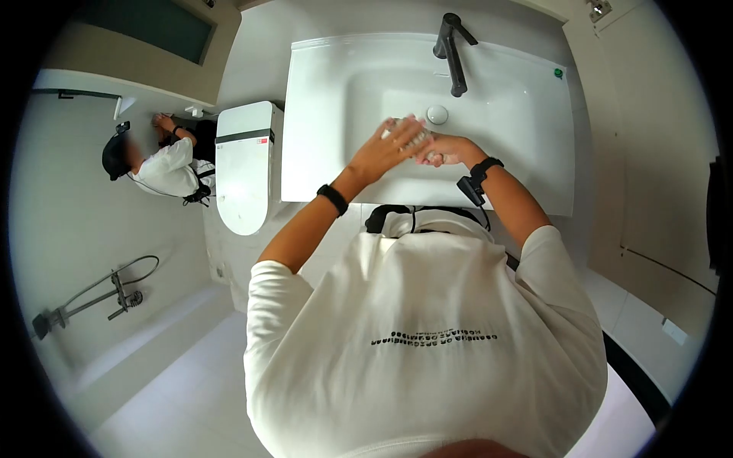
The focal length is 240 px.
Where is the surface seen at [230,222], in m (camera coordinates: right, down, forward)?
(-0.775, 0.036, 1.155)

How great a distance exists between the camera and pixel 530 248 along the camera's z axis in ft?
0.967

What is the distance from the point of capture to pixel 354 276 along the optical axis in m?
0.373

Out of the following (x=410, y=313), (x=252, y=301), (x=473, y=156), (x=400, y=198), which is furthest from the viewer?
(x=400, y=198)

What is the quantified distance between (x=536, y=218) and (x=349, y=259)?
0.329m

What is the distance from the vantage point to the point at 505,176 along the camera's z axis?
1.228 ft

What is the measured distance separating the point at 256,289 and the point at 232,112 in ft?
3.697

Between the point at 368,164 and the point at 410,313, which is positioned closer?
the point at 410,313

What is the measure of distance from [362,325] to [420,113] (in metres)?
0.631

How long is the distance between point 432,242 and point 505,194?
0.523 feet

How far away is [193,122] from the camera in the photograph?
1183mm

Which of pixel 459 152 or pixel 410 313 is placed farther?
pixel 459 152

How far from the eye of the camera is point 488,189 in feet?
1.313

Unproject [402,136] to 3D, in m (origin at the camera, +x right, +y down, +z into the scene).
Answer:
(0.066, -0.156, 0.435)

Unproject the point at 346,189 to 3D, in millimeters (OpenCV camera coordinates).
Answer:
(-42, -50, 435)

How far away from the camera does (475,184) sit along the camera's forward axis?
0.435 m

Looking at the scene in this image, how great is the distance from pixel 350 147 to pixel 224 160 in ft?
2.865

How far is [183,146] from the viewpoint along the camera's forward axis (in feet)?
3.110

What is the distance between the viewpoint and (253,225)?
114.2 centimetres

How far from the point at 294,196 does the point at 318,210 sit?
26.1 cm

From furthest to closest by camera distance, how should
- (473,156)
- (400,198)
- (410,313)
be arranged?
1. (400,198)
2. (473,156)
3. (410,313)

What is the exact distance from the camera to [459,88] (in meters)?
0.421
